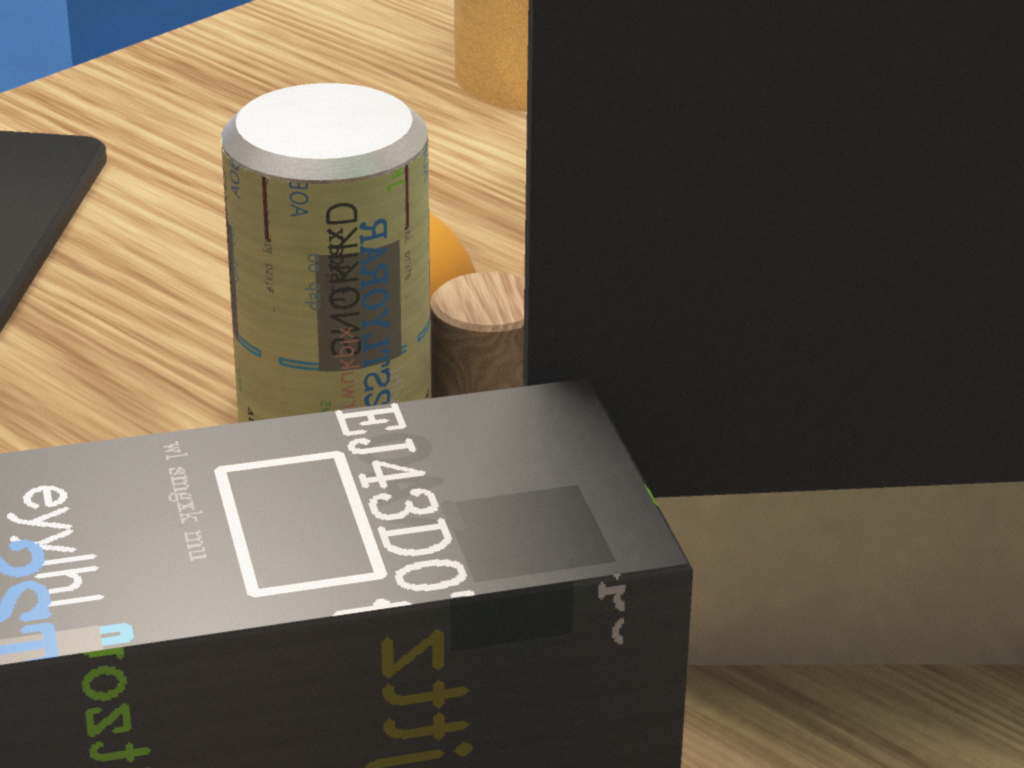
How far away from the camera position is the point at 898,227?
43.3 cm

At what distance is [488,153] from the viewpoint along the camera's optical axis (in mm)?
885

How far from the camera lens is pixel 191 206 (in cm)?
84.5

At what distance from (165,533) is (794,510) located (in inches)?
9.54

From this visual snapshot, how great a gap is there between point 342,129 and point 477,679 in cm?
23.7

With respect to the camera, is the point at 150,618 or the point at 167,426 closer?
the point at 150,618

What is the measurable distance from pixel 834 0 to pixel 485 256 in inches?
16.28

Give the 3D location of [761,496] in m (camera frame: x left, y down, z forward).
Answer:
(-0.064, 0.029, 0.594)

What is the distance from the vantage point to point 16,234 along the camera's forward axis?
2.651 ft

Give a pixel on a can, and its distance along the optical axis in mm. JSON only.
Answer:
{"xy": [327, 251], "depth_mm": 586}

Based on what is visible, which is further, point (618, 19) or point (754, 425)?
point (754, 425)

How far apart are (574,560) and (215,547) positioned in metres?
0.060

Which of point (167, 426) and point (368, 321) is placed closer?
point (368, 321)

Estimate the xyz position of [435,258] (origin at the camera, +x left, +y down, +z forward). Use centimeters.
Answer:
(2.3, -3.7, 68.8)

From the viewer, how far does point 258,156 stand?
581 mm

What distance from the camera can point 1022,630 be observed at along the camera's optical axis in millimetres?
617

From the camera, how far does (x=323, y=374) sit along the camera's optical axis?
605 mm

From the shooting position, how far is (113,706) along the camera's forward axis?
37.0cm
